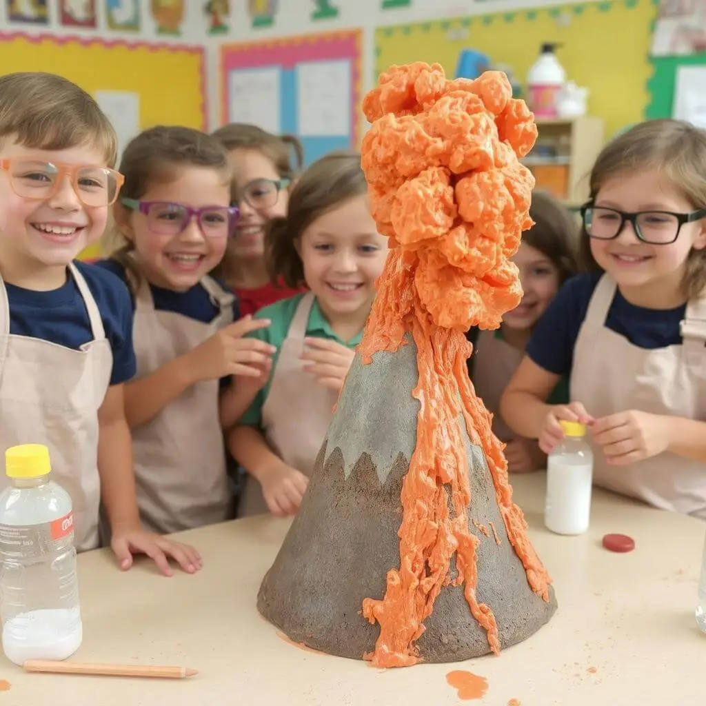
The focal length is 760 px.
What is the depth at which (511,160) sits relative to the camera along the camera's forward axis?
797mm

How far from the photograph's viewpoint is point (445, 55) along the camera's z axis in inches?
132

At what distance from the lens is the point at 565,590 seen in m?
1.02

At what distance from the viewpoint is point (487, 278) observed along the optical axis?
83 centimetres

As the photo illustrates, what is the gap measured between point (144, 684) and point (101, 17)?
3.59 metres

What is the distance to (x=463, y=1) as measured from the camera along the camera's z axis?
326cm

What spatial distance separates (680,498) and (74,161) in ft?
3.86

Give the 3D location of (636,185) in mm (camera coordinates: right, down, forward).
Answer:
(478, -283, 1282)

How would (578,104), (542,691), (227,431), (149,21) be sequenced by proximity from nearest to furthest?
(542,691) → (227,431) → (578,104) → (149,21)

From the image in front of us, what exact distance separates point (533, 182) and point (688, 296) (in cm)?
68

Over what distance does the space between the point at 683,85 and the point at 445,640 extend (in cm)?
259

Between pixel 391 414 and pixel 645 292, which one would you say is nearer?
pixel 391 414

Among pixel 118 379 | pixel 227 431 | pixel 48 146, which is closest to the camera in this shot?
pixel 48 146

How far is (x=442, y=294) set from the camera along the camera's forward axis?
2.68 feet

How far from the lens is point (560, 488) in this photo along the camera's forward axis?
1.20 m

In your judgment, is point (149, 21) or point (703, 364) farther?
point (149, 21)

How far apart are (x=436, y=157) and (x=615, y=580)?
2.13 ft

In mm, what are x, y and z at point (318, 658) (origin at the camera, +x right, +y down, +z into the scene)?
(-39, 345, 859)

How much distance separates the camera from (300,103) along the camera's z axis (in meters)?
3.92

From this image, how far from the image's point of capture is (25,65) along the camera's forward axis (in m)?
3.49

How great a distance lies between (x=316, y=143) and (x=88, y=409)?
9.81ft

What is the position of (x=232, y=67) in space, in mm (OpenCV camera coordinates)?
(-658, -1550, 4141)

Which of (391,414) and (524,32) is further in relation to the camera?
(524,32)
